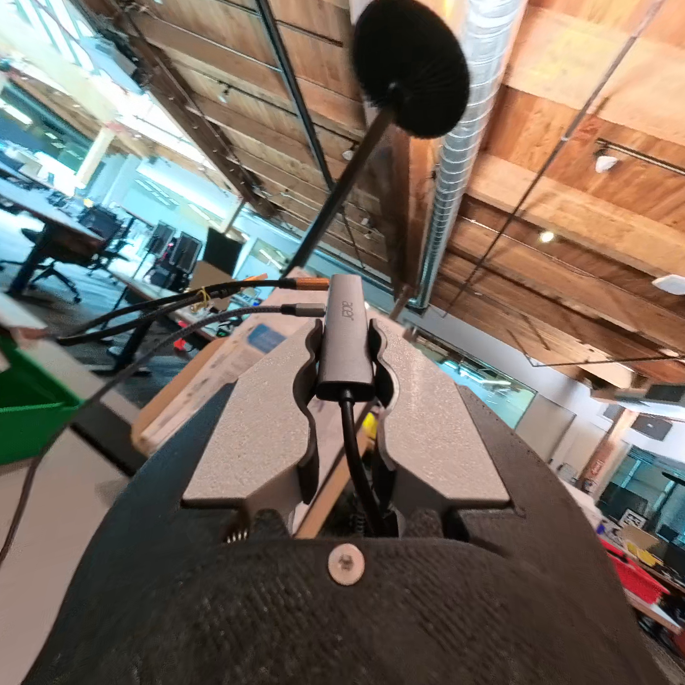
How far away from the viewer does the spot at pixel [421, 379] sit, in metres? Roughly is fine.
0.09 metres
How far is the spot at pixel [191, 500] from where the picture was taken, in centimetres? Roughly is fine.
6 centimetres
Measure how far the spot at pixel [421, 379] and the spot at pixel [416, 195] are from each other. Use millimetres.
3809 millimetres
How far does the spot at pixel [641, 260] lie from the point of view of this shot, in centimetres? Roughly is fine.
274 centimetres
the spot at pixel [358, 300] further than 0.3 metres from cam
no
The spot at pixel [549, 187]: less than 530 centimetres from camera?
yes
